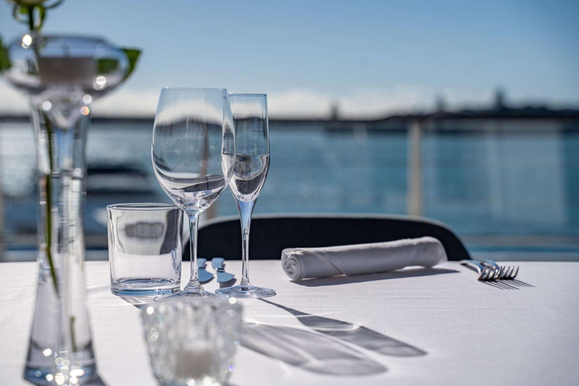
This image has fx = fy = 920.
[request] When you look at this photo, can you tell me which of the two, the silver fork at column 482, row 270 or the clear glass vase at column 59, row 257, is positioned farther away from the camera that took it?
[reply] The silver fork is the farther one.
